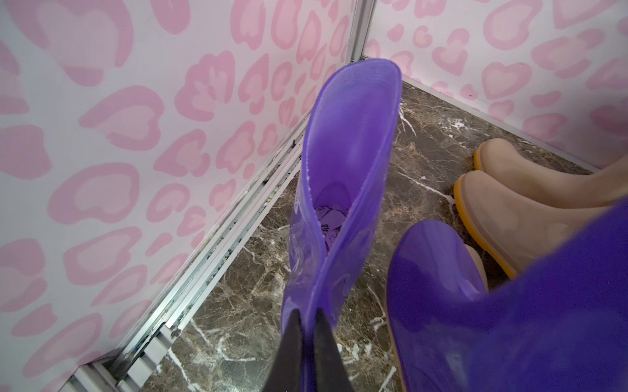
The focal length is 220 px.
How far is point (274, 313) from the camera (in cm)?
32.1
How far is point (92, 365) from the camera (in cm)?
30.6
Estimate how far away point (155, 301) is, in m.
0.364
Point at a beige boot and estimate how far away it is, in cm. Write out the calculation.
Pixel: (517, 227)
Edge pixels: (508, 275), (530, 199)
Size in pixels = √((530 − 508)² + (275 − 199)²) = 79 px
Real size ≈ 10.2 cm
Distance = focal length × real size / size in pixels = 220 × 10.2 / 79 = 28.4 cm
